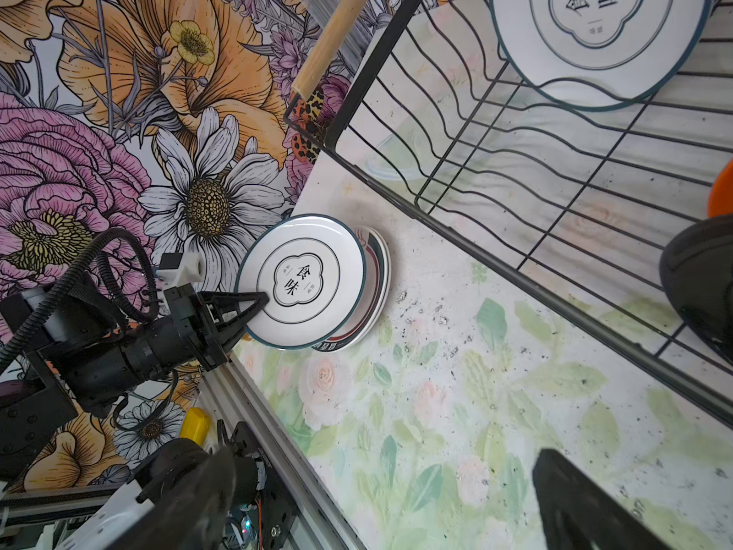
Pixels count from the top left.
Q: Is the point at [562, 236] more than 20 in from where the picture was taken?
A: no
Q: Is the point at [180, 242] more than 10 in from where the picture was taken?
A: yes
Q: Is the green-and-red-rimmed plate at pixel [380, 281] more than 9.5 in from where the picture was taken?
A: yes
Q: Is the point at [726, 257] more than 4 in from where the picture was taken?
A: yes
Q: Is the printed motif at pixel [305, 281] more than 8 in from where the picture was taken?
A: yes
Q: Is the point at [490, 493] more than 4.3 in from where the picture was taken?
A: yes
